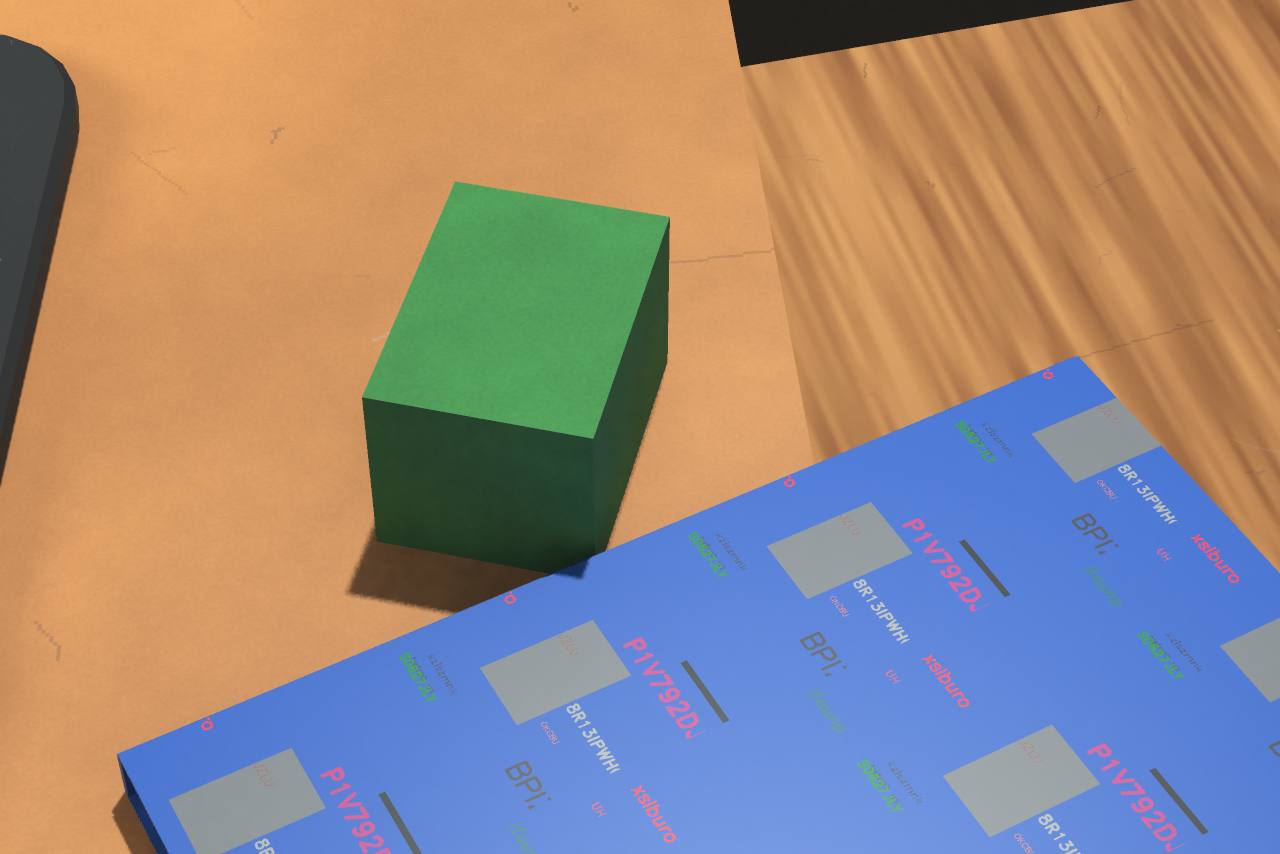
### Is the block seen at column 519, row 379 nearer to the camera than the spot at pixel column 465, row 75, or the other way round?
block seen at column 519, row 379

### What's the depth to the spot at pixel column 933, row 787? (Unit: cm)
45

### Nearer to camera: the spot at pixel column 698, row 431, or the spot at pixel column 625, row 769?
spot at pixel column 625, row 769

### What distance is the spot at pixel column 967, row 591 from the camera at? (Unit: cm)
48

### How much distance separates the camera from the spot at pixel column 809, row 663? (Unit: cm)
47

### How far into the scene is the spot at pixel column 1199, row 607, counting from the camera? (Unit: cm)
47

